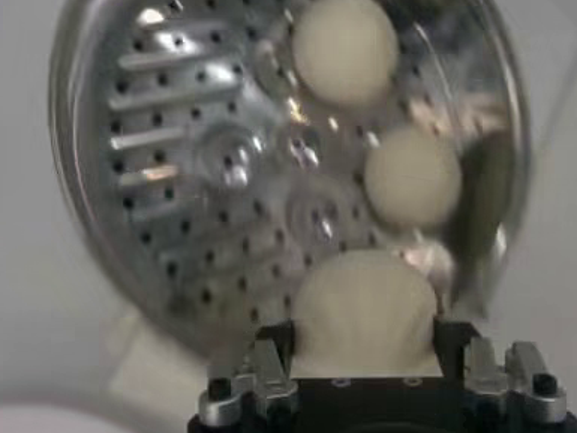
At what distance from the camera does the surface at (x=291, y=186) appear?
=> Approximately 13.7 inches.
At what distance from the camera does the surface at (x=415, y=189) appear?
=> Approximately 12.9 inches.
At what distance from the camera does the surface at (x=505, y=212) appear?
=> Approximately 12.8 inches.
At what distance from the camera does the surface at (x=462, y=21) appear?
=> Approximately 13.4 inches.
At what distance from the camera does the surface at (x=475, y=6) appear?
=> Approximately 12.8 inches.
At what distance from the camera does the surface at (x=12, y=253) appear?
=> Approximately 16.8 inches.
